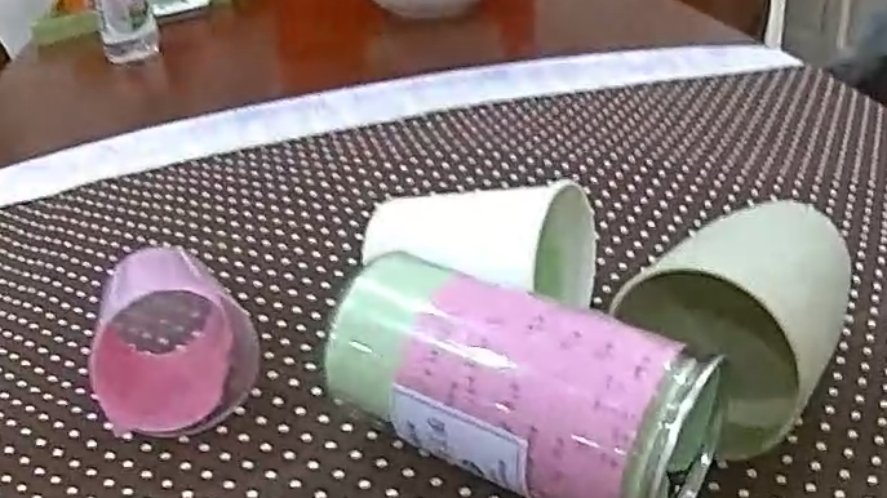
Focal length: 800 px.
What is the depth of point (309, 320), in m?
0.38
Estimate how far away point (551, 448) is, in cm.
24.5
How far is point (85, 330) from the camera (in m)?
0.37
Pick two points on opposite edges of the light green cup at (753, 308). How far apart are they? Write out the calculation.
True size ≈ 7.1 cm
Endpoints: (696, 233), (814, 389)
Size in the image = √((814 - 696)² + (389 - 233)²) = 196 px
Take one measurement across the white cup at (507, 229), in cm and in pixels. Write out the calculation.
True size ≈ 10.1 cm
Endpoints: (381, 204), (596, 248)
Size in the image = √((596 - 381)² + (248 - 204)²) = 219 px
